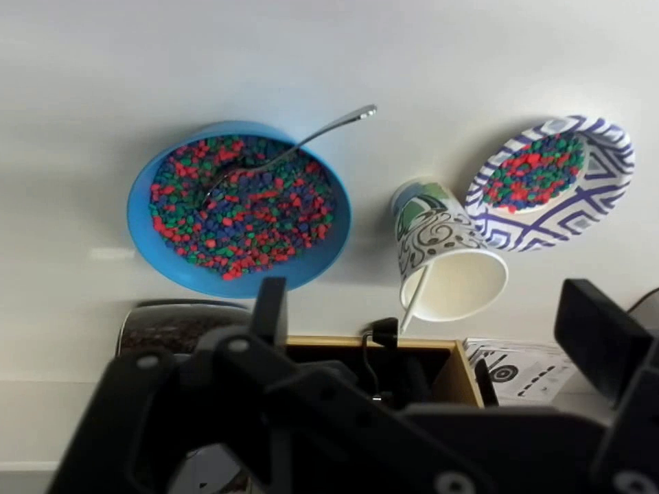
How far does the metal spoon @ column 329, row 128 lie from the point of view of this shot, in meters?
Approximately 0.404m.
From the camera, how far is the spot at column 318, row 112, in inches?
About 15.8in from the camera.
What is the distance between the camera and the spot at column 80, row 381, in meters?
That's 0.630m.
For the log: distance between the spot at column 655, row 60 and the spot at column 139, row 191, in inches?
About 16.4in, straight-line.
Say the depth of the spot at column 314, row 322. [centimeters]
Roughly 59.6cm from the viewpoint.
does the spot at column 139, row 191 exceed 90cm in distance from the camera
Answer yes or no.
No
